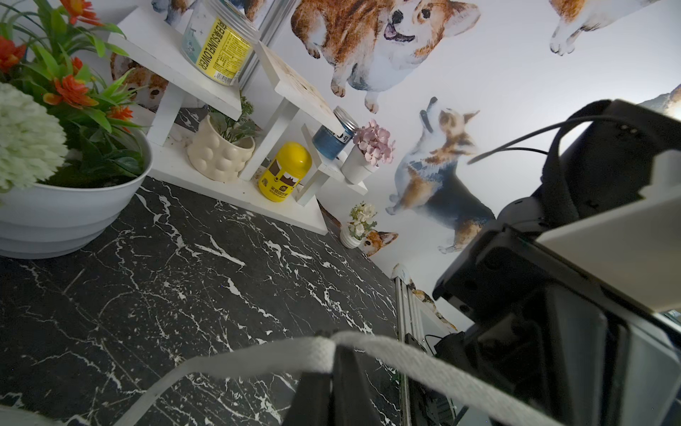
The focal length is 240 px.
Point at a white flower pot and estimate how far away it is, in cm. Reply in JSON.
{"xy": [358, 169], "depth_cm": 48.9}
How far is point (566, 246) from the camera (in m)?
0.119
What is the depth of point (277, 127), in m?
0.448
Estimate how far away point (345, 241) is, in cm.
65.9
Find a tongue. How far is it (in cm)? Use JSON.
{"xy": [391, 33], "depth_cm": 58.5}
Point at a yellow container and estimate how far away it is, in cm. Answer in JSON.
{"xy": [289, 166], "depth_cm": 48.4}
